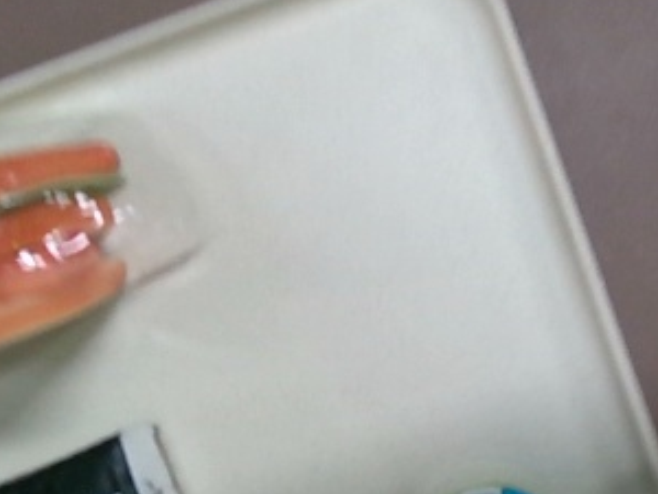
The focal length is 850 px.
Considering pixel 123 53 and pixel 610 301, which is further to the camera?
pixel 123 53

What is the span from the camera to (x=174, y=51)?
0.965 ft

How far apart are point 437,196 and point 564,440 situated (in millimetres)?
87

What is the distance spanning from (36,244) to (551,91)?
164 mm

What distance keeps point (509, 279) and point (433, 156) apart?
1.83 inches

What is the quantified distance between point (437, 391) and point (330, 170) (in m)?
0.080

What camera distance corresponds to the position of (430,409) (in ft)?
0.882

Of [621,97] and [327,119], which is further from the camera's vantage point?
[327,119]

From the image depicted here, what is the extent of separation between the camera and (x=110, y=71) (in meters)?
0.299

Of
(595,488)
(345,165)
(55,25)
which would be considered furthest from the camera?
(55,25)

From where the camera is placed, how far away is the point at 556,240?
26.0 cm

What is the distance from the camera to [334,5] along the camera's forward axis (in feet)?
0.922

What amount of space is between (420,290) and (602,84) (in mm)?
88

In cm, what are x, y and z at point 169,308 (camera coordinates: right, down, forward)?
(-5.1, 2.0, 29.2)

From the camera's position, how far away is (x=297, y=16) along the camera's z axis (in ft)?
0.932

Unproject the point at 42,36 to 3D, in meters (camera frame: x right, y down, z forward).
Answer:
(-0.095, -0.071, 0.307)

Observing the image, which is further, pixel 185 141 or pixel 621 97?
pixel 185 141

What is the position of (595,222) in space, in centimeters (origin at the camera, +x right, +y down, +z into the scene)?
(8.4, -0.8, 25.9)

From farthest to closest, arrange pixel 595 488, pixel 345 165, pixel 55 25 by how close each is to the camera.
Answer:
1. pixel 55 25
2. pixel 345 165
3. pixel 595 488

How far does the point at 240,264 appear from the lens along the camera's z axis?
0.286 m

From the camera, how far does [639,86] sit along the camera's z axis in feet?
0.842

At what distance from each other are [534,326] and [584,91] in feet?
0.252

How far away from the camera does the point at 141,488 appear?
0.874ft
